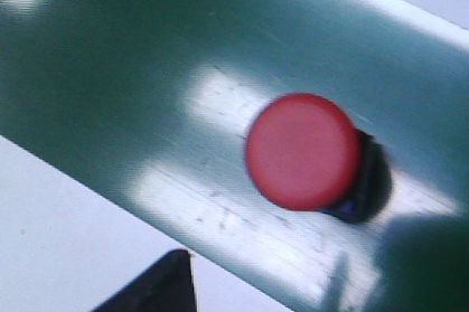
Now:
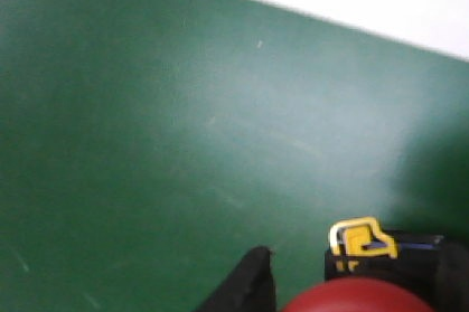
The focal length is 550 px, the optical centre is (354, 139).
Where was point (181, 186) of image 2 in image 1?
hidden
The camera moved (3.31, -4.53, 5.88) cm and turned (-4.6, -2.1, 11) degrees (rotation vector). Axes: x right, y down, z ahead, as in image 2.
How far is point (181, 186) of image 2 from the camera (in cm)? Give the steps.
Match in image 1: hidden, so can't triangulate
Estimated depth: about 19.9 cm
